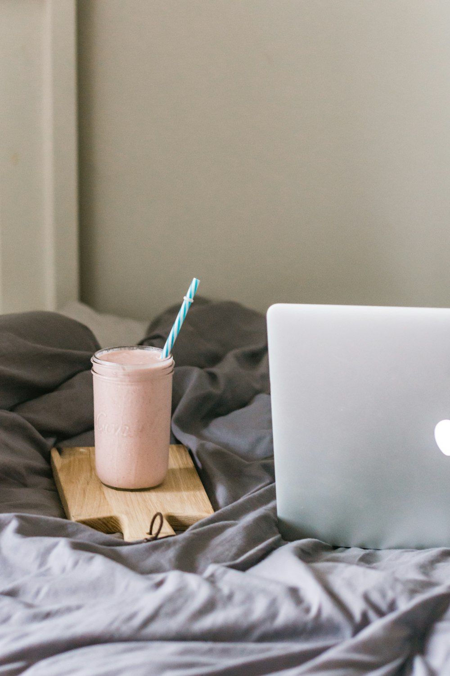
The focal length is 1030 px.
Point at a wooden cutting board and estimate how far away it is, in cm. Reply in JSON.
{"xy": [129, 504], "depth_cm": 100.9}
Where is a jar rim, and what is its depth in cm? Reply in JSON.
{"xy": [129, 366], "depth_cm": 102.5}
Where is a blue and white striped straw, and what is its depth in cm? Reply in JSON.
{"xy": [180, 318], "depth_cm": 102.6}
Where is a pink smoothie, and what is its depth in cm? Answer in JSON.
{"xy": [132, 416], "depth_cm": 103.3}
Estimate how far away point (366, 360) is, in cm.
91.5
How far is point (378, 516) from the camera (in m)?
0.94
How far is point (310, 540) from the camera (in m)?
0.94
